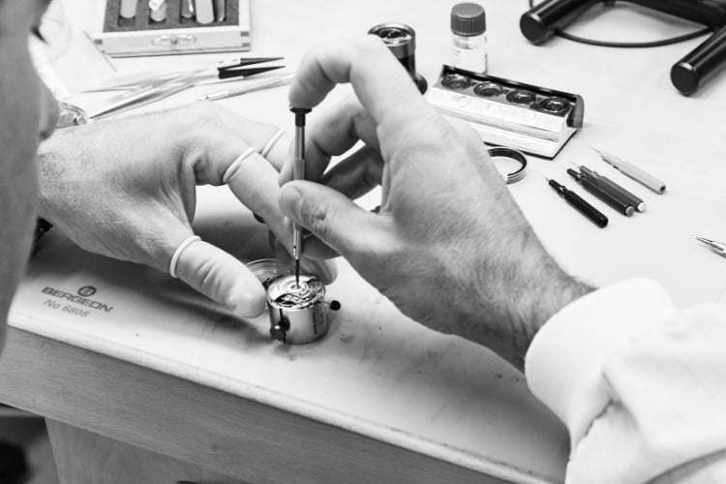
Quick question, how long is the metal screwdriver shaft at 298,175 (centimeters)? 8.5 centimeters.
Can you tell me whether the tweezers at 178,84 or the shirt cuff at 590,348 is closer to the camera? The shirt cuff.
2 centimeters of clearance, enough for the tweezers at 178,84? Yes.
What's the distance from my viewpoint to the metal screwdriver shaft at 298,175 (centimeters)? 70.5 centimeters.
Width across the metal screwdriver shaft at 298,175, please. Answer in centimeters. 0.5 centimeters.
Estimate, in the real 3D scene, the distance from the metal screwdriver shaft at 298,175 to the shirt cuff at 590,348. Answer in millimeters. 170 millimeters.
